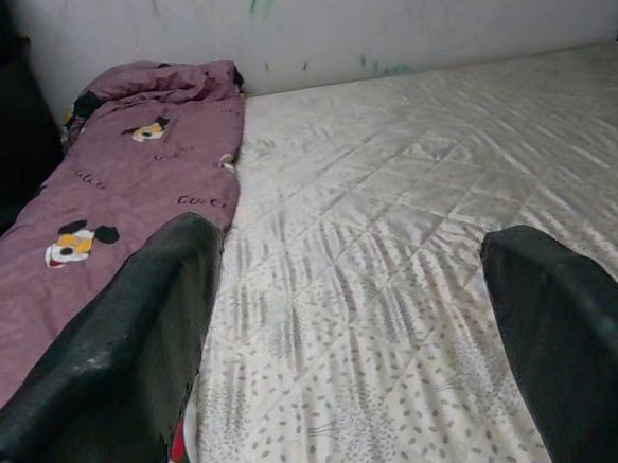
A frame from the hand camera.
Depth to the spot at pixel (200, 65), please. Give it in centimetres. about 125.4 cm
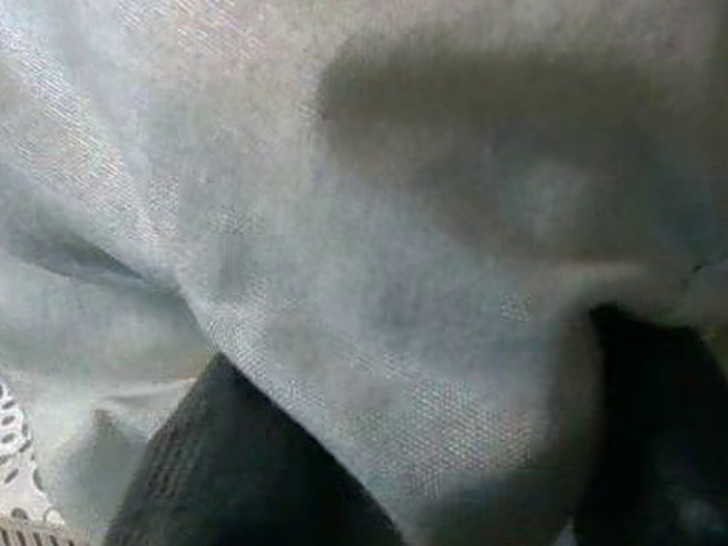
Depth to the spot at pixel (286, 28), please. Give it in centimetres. about 5.6 cm
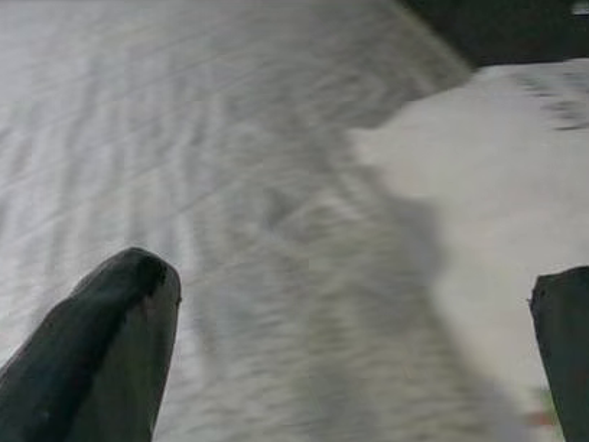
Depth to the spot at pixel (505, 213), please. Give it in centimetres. about 47.7 cm
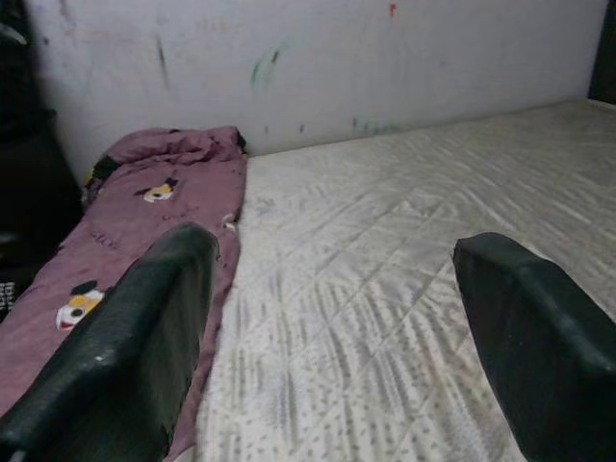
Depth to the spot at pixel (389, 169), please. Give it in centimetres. about 110.8 cm
